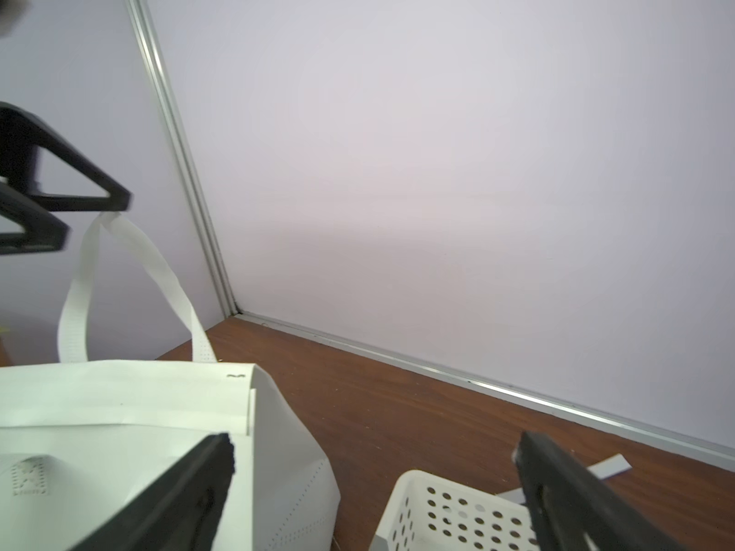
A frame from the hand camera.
Do you think the spot at pixel <75, 134> or the spot at pixel <715, 43> is closer to the camera?
[a] the spot at pixel <75, 134> [b] the spot at pixel <715, 43>

[b] the spot at pixel <715, 43>

Looking at this photo, what's the depth of the spot at pixel <618, 29>?
[a] 52.9 cm [b] 8.8 cm [c] 29.1 cm [d] 16.0 cm

[c] 29.1 cm

farther from camera: the spot at pixel <694, 350> than the spot at pixel <249, 293>?
[a] Yes [b] No

[b] No

Less than 70 cm between the lens and the spot at pixel <389, 306>?
[a] Yes [b] No

[a] Yes

depth from camera for the spot at pixel <697, 493>
[a] 33.7 cm [b] 16.1 cm [c] 7.7 cm [d] 3.7 cm

[a] 33.7 cm

Judging from the image, how far is the spot at pixel <389, 306> from the spot at pixel <249, 293>?
[a] 43.5 cm [b] 84.0 cm

[a] 43.5 cm

